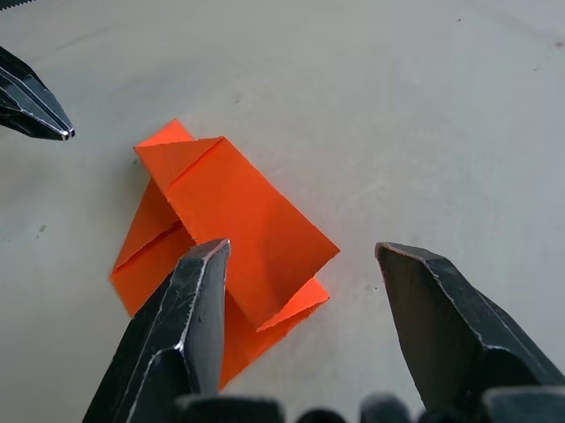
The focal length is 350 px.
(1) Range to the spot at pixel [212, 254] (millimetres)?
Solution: about 82 millimetres
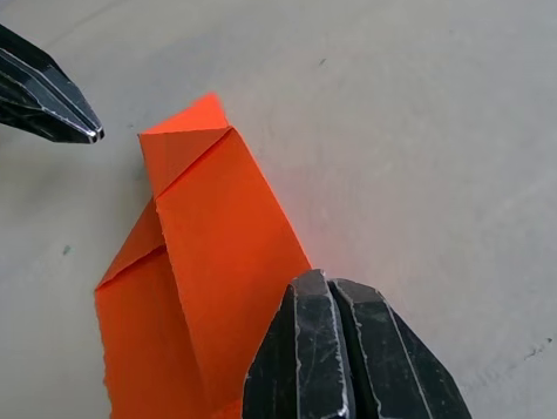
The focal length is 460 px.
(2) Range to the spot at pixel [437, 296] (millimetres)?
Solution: about 120 millimetres
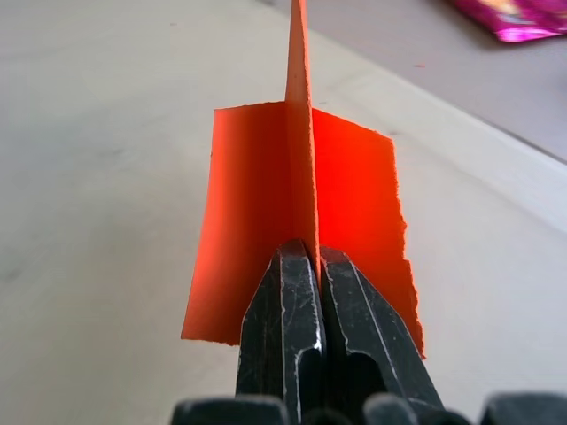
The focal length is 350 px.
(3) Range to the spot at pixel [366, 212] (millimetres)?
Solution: about 114 millimetres
